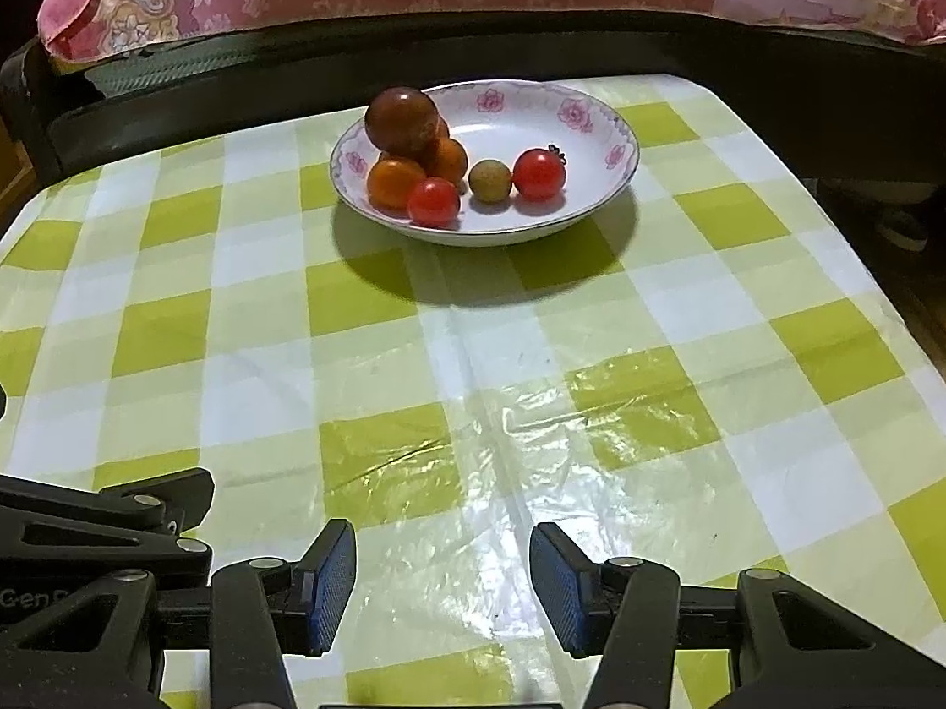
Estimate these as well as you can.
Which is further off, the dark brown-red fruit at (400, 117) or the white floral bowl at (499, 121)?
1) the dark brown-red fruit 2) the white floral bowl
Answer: 2
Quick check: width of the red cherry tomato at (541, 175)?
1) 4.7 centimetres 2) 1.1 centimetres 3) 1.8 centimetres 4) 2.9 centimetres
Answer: 4
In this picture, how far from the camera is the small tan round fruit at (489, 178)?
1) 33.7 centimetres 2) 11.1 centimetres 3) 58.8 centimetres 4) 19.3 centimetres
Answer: 1
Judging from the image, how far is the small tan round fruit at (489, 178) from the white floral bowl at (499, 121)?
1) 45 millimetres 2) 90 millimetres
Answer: 2
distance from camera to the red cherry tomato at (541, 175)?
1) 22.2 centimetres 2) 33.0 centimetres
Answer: 2
